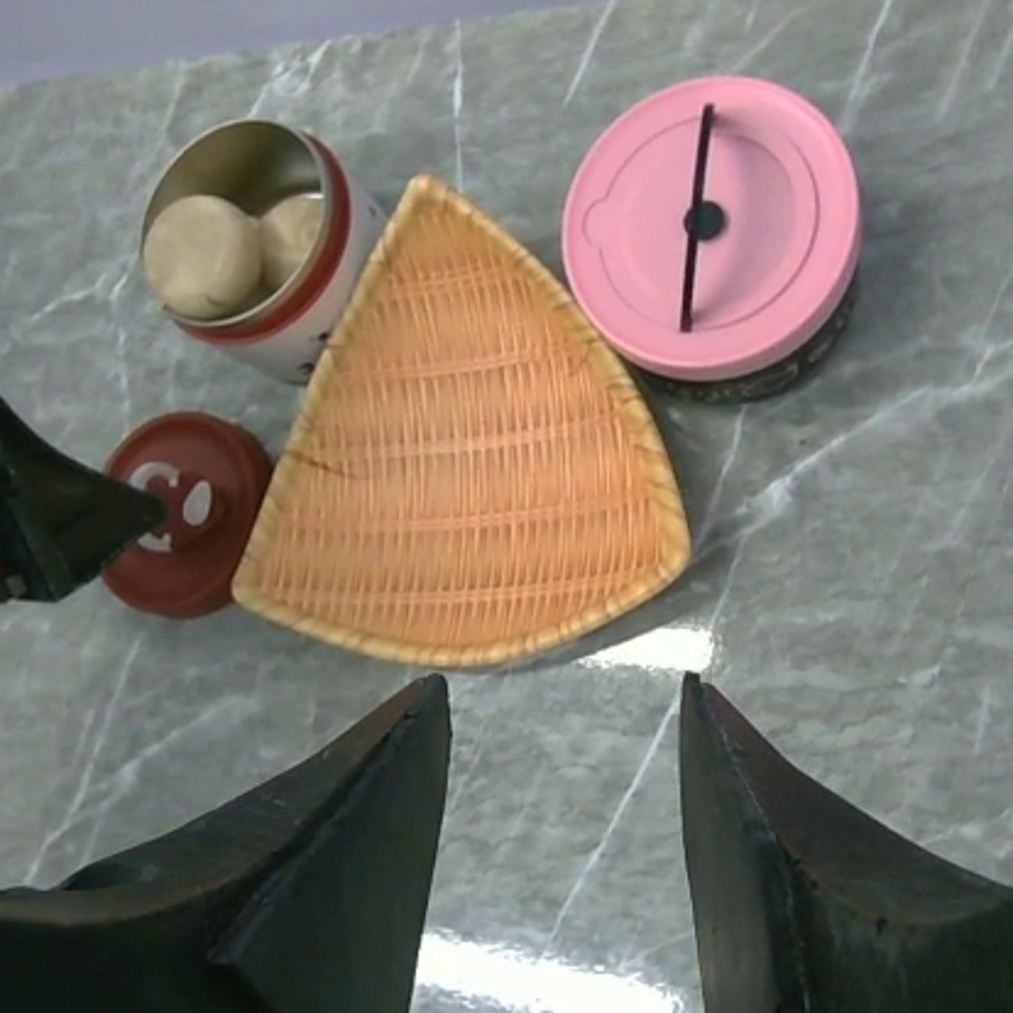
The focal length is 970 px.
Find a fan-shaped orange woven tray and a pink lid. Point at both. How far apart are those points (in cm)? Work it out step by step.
Fan-shaped orange woven tray: at (473, 502), depth ≈ 48.4 cm
Pink lid: at (774, 275), depth ≈ 38.3 cm
Offset in the image plane ≈ 15.6 cm
Depth offset = 48.4 − 38.3 = 10.1 cm
Total distance = √(offset in the image plane² + depth offset²) = √(15.6² + 10.1²) = 18.6 cm
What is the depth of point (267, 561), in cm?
48.0
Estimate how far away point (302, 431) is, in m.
0.487
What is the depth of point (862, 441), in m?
0.436
